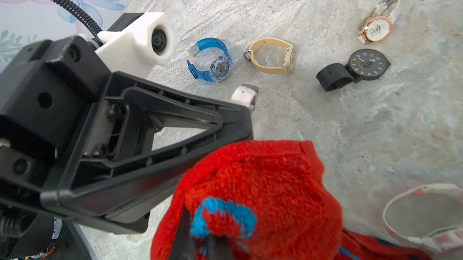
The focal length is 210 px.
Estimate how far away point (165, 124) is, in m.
0.126
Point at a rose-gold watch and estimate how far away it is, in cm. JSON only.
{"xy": [377, 22], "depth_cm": 26.2}
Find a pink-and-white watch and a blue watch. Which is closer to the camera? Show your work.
Pink-and-white watch: at (432, 216), depth ~ 19.2 cm
Blue watch: at (214, 66), depth ~ 31.4 cm
Compare the depths: 19.2 < 31.4
Answer: pink-and-white watch
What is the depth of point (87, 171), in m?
0.085
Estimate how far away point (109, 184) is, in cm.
7.9
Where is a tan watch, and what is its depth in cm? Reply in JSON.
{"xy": [273, 55], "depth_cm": 32.3}
